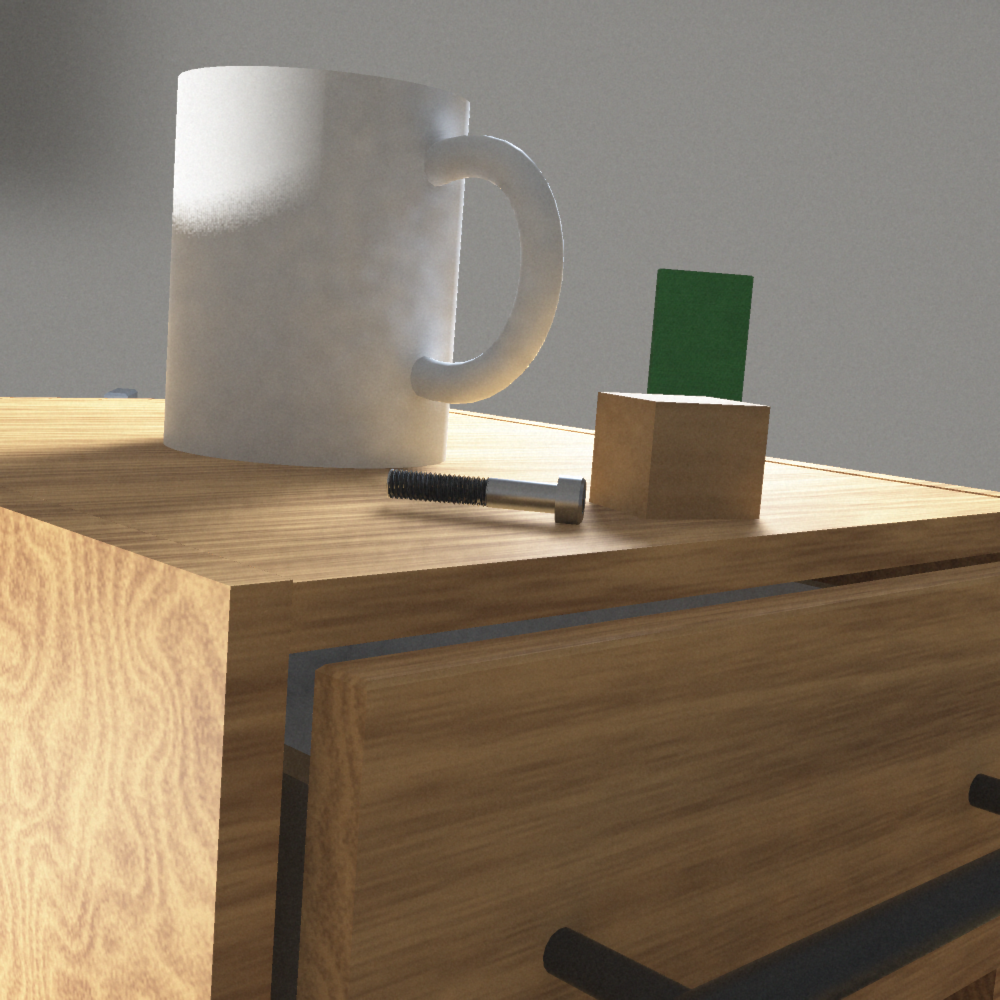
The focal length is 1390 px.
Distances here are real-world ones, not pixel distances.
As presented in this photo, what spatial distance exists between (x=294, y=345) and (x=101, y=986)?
0.156m

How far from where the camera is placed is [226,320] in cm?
32.8

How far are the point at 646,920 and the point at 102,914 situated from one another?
0.092 meters

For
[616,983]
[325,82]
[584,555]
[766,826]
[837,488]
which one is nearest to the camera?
[616,983]

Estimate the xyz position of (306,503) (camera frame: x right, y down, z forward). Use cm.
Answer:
(-3.8, 0.1, 27.0)

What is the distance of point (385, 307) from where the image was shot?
330 millimetres

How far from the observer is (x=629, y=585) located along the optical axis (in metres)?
0.246

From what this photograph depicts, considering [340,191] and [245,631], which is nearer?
[245,631]

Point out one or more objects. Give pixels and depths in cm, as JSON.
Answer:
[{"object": "block", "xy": [679, 456], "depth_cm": 28.4}, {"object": "bolt", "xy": [494, 493], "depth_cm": 26.7}]

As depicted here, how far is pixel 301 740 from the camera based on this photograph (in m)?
0.486

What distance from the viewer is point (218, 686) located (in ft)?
0.624

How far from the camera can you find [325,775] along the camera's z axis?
0.653 ft

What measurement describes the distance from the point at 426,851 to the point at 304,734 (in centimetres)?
29.7

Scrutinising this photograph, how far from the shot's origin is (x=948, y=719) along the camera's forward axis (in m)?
0.312

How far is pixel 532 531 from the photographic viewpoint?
0.256 metres

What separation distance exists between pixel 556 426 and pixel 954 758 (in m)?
0.215

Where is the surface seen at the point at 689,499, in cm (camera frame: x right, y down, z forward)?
(3.9, 0.0, 28.6)

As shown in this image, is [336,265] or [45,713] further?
[336,265]
